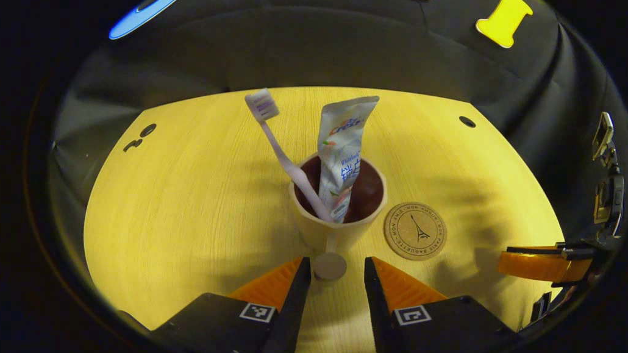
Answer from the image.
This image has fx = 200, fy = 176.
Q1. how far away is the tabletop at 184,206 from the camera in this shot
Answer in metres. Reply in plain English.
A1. From the lens, the tabletop at 184,206 is about 0.241 metres away.

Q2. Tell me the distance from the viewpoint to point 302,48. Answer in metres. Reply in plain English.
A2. From the viewpoint of this photo, point 302,48 is 0.328 metres away.

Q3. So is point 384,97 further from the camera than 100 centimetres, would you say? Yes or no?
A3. no

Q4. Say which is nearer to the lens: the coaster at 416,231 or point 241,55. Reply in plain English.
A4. Of the coaster at 416,231 and point 241,55, the camera is closer to the coaster at 416,231.

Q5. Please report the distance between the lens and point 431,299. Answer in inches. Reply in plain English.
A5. Looking through the camera, point 431,299 is about 2.8 inches away.

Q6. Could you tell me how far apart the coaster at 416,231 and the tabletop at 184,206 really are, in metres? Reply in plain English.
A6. Straight-line distance, the coaster at 416,231 to the tabletop at 184,206: 0.325 metres.

